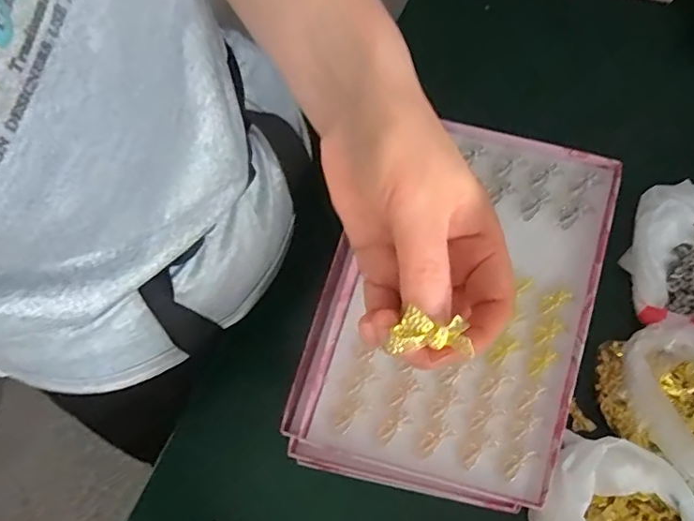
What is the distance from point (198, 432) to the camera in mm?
508

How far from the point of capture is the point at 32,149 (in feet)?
0.779

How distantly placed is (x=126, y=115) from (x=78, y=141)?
3.0 centimetres

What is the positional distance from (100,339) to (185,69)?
19.5 centimetres

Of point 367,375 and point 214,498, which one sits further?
point 214,498

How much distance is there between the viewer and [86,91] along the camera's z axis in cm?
25.3

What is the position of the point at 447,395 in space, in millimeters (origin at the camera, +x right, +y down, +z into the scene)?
(79, 107, 394)

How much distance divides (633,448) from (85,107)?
403 millimetres

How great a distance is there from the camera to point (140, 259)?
1.144 feet

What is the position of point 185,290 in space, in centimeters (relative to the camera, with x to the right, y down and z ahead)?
(-10.7, 2.6, 39.5)

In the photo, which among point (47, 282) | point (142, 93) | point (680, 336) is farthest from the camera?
point (680, 336)

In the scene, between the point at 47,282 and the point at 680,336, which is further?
the point at 680,336

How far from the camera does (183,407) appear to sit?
514 millimetres

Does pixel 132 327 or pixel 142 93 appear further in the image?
pixel 132 327

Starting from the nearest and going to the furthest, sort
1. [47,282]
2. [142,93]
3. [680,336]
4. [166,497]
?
1. [142,93]
2. [47,282]
3. [680,336]
4. [166,497]

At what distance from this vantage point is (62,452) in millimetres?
1339

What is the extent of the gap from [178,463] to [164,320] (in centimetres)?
18.1

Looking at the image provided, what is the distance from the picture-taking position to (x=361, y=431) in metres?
0.388

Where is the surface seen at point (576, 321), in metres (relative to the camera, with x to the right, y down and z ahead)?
(0.183, 0.049, 0.392)

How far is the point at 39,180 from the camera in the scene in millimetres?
245

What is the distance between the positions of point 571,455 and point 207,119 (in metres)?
0.347

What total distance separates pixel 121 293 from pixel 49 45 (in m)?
0.153

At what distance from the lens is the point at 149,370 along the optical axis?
431 mm
